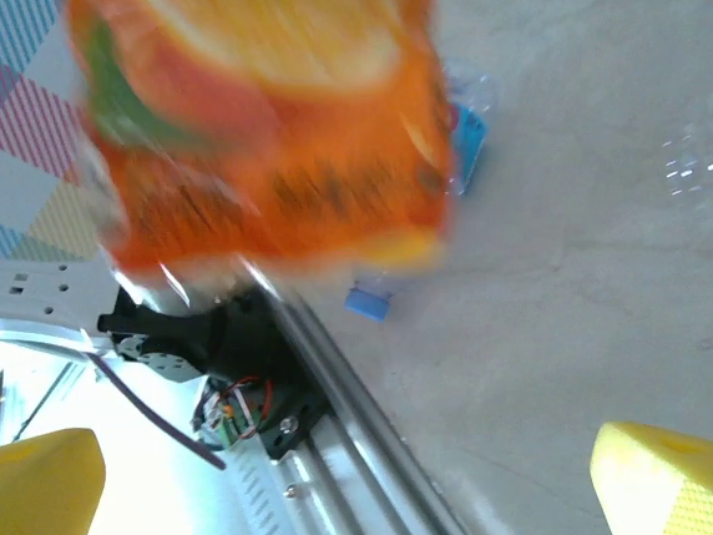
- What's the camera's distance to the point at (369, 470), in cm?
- It's 34.1 cm away.
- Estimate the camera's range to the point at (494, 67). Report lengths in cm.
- It's 41.8 cm away.
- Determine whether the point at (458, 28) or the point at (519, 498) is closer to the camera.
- Closer: the point at (519, 498)
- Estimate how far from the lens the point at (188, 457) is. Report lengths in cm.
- Its depth is about 47.6 cm.
